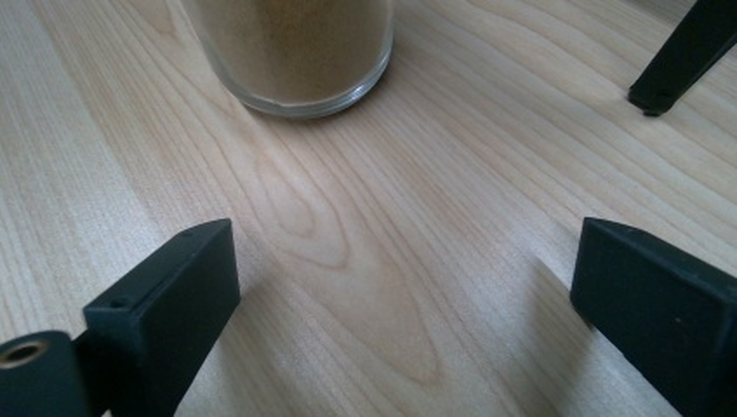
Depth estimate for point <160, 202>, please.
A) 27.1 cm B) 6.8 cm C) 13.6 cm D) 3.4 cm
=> C
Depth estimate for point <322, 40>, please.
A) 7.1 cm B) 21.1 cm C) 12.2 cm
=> C
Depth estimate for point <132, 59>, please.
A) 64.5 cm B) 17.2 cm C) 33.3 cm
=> B
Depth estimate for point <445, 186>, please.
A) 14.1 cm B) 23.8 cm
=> A
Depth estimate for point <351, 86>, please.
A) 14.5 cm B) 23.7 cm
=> A
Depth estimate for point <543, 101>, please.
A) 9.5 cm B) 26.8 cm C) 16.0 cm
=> C
